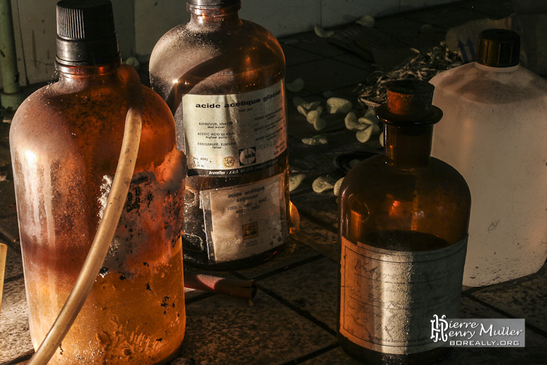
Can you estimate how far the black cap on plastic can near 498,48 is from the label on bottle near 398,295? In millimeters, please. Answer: about 212 millimetres
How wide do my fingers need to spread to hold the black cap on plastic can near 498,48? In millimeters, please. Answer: about 32 millimetres
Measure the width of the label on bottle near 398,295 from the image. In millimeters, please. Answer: about 88 millimetres
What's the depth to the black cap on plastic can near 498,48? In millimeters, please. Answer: about 796 millimetres
